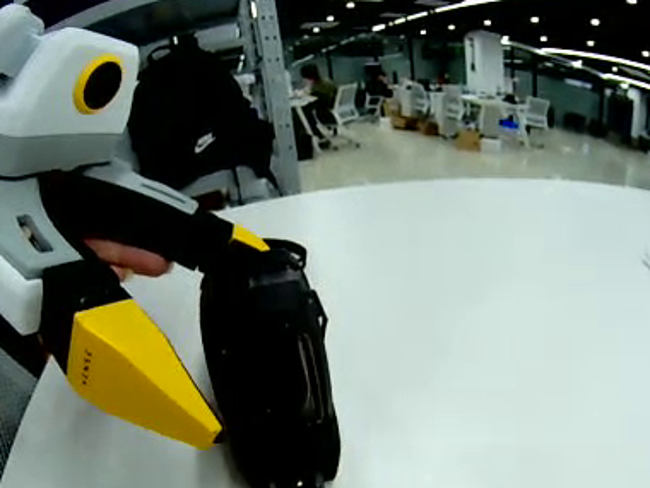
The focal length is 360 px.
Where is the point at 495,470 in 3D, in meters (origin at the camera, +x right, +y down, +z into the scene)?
(0.082, 0.098, 0.130)

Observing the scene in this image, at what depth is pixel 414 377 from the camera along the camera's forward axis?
7.32 inches

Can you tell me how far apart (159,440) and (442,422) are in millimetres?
155

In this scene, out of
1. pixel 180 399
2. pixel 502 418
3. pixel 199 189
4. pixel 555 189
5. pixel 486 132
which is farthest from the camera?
pixel 486 132

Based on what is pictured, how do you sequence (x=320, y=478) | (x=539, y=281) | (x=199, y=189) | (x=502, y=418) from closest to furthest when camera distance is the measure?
(x=320, y=478)
(x=502, y=418)
(x=539, y=281)
(x=199, y=189)

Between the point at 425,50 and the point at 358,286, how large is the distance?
5.754m

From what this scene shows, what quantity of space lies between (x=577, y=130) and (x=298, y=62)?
4.122 meters

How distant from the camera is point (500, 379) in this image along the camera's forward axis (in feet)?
0.587

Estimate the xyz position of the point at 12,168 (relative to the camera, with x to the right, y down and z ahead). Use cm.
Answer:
(-11.0, -3.6, 9.4)

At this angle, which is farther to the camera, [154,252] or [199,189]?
[199,189]

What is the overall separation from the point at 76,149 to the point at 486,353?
0.780 feet

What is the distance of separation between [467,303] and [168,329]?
231mm

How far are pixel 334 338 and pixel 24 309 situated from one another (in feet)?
0.588

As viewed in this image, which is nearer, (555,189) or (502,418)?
(502,418)

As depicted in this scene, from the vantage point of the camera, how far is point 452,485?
126 millimetres

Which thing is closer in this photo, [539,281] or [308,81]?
[539,281]

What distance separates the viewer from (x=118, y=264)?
6.05 inches

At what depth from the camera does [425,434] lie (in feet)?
0.501

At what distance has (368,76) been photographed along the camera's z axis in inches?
199.87

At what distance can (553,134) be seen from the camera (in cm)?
416.7

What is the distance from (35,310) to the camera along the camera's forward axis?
73mm

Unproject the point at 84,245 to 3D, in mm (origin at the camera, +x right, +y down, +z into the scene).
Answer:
(-75, -3, 97)

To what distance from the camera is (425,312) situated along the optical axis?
23.7cm
